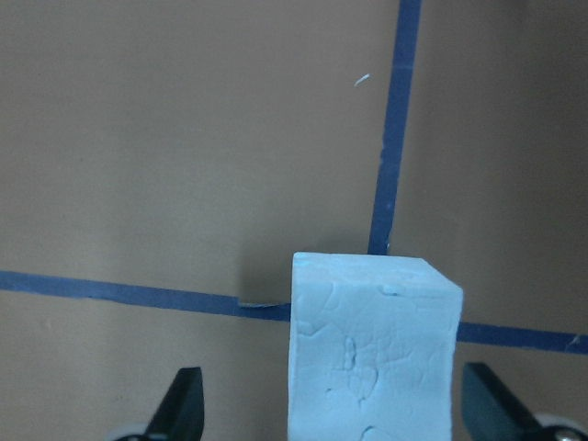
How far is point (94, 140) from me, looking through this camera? 0.200 m
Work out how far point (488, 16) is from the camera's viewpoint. 0.190 m
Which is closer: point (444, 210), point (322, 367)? point (322, 367)
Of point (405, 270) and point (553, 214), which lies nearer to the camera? point (405, 270)
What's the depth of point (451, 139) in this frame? 0.196 m
